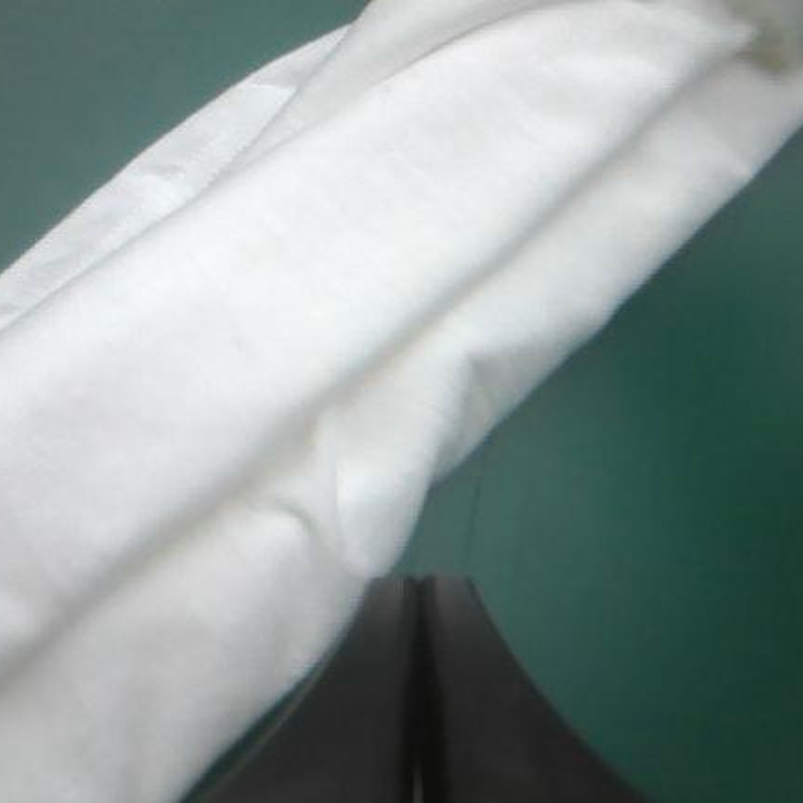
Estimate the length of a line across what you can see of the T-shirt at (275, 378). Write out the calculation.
Physical span ~ 11.7 cm
Endpoints: (93, 193), (415, 521)
Apparent span = sqrt((415 - 93)**2 + (521 - 193)**2) = 460 px
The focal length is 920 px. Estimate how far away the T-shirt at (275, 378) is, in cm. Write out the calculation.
Distance = focal length * physical span / apparent span = 920 * 11.7 / 460 = 23.4 cm
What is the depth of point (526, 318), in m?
0.251
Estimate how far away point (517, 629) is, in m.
0.240
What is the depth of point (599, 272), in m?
0.261
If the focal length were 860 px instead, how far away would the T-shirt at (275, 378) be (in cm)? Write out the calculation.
Distance = focal length * physical span / apparent span = 860 * 11.7 / 460 = 21.9 cm
